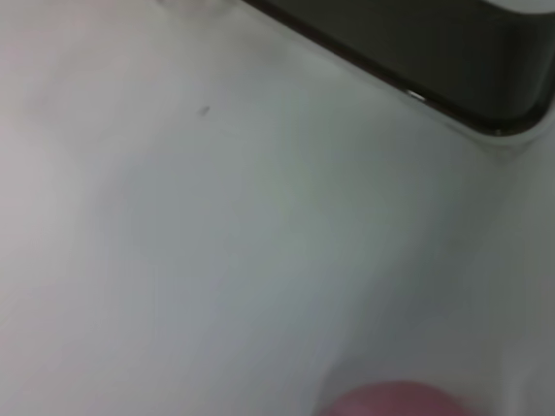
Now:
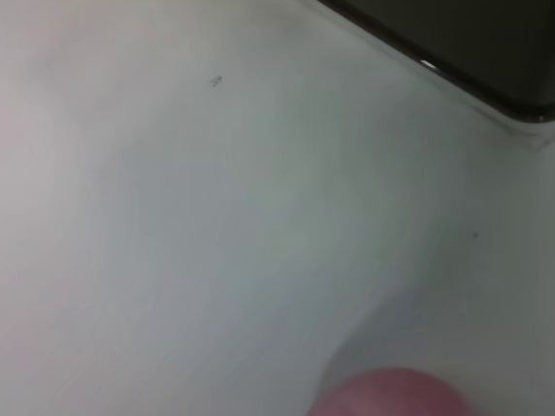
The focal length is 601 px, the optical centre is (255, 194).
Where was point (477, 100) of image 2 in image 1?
[449, 117]
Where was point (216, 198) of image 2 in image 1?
[210, 220]
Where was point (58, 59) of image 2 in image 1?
[56, 97]
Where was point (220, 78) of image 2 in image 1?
[209, 107]
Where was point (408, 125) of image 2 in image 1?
[386, 143]
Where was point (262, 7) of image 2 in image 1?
[245, 40]
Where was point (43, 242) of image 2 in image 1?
[48, 271]
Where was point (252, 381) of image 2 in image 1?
[252, 394]
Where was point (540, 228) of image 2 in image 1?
[516, 234]
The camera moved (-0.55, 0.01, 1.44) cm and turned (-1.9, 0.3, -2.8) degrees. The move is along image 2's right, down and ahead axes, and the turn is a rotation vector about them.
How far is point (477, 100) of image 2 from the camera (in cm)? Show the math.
In image 1: (449, 117)
Lens distortion: small
With the camera's turn undone = (449, 117) rotated by (1.9, -0.3, 2.8) degrees = (450, 106)
Shift in x = 450 - 477 = -27 px
Pixels from centre = 450 - 255 = 195 px
Depth = (focal length × move right - pixels from centre × move ahead) / shift = (601 × (-0.55) - 195 × 1.44) / (-27) = (-330.55 - 280.8) / (-27) = -611.35 / (-27) = 22.6 cm
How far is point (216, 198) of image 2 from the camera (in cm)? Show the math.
In image 1: (210, 220)
Lens distortion: small
With the camera's turn undone = (210, 220) rotated by (1.9, -0.3, 2.8) degrees = (206, 198)
Shift in x = 206 - 216 = -10 px
Pixels from centre = 206 - 255 = -49 px
Depth = (focal length × move right - pixels from centre × move ahead) / shift = (601 × (-0.55) - (-49) × 1.44) / (-10) = (-330.55 - (-70.56)) / (-10) = -259.99 / (-10) = 26.0 cm
